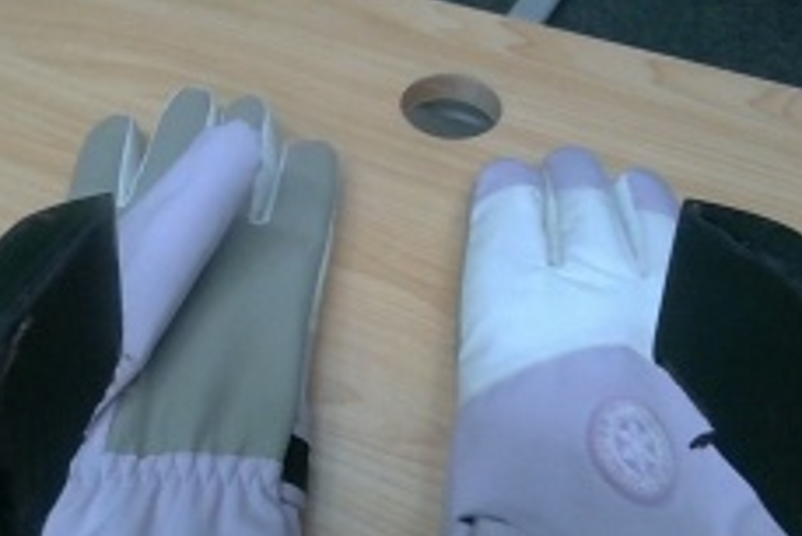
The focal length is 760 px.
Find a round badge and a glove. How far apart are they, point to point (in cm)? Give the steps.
Round badge: pixel (632, 457), depth ≈ 21.6 cm
Glove: pixel (611, 534), depth ≈ 20.5 cm
Offset in the image plane ≈ 2.0 cm
Depth offset = 21.6 - 20.5 = 1.1 cm
Total distance = √(offset in the image plane² + depth offset²) = √(2.0² + 1.1²) = 2.3 cm
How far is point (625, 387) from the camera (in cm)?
22.8
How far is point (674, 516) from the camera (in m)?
0.210
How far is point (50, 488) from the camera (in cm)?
7.6
